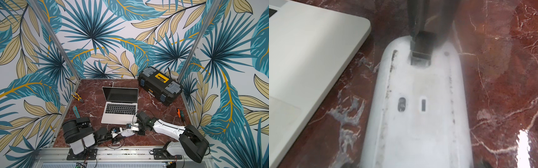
Query: Depth comparison between point (294,146) and the table at (520,59): which is farther?
Result: the table at (520,59)
Query: Depth comparison between point (298,116) and point (337,39): which is farther?
Result: point (337,39)
Query: Depth comparison between the laptop at (296,47) and point (279,108): which is farther?
Result: the laptop at (296,47)
